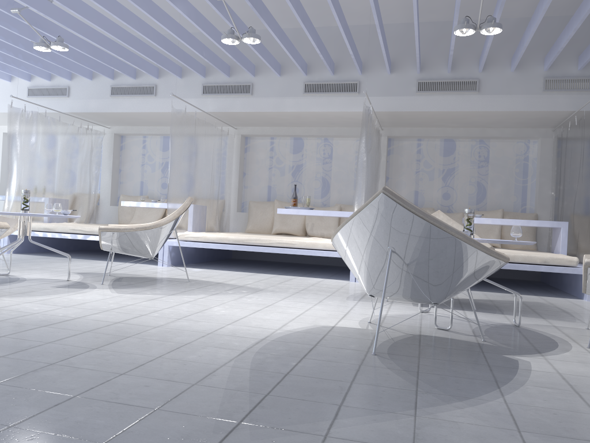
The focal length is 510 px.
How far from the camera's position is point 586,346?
2.70m

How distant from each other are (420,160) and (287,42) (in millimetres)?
2744

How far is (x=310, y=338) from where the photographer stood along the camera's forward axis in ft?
8.34

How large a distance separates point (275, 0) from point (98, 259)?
3.74 metres

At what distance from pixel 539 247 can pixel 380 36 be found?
3.62m

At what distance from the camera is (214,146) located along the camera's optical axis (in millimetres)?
7064

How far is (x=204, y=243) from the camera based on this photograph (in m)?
5.71

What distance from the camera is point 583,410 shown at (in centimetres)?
169

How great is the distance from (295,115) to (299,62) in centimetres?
81

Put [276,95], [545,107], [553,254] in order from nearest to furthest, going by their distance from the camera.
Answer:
[553,254]
[545,107]
[276,95]

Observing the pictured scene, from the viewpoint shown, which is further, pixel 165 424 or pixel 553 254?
pixel 553 254

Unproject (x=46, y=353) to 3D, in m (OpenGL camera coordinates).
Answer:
(-0.98, -0.52, -2.01)

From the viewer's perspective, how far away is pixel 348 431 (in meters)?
1.40

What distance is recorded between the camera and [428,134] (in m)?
7.08

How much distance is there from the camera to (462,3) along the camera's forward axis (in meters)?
5.59

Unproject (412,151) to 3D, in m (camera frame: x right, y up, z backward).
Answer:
(1.68, 1.00, -7.33)

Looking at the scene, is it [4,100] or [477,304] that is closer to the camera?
[477,304]

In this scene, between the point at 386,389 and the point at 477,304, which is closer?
the point at 386,389

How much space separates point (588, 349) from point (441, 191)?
15.5 ft

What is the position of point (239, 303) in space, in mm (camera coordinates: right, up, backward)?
(-383, -561, -3519)

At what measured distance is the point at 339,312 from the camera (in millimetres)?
3341

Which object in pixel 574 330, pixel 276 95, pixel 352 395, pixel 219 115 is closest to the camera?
pixel 352 395

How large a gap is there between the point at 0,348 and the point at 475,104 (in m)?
5.46
